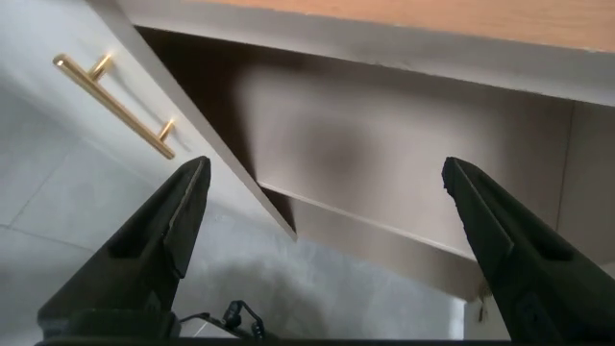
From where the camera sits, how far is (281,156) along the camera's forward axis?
0.522m

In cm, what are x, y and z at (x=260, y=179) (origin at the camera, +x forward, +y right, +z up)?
(51.4, -7.4, -1.1)

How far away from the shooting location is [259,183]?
513 millimetres

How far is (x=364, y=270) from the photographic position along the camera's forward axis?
30.90 inches

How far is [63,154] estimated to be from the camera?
2.079 feet

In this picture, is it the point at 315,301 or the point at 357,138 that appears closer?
the point at 357,138

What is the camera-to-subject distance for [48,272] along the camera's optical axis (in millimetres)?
667

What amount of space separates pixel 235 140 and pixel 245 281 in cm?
45.0

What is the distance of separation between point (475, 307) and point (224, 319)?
477mm

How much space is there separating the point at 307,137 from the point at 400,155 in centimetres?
15.2

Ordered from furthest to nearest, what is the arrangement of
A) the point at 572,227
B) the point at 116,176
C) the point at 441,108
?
1. the point at 116,176
2. the point at 441,108
3. the point at 572,227

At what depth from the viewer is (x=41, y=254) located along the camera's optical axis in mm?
646

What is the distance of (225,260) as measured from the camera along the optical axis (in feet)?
2.861

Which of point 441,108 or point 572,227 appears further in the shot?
point 441,108

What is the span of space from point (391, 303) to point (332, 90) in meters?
0.515

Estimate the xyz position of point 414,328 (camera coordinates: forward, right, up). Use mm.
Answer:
(712, 246, -354)

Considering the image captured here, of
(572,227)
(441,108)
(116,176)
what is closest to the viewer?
(572,227)

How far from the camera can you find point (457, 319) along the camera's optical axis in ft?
2.291

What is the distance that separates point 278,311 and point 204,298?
0.212 m

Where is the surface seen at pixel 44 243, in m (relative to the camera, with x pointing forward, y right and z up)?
(0.646, -0.540, -0.147)

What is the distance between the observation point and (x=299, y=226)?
2.484 feet

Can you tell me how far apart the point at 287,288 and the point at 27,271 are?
553 mm

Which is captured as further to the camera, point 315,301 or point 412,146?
point 315,301
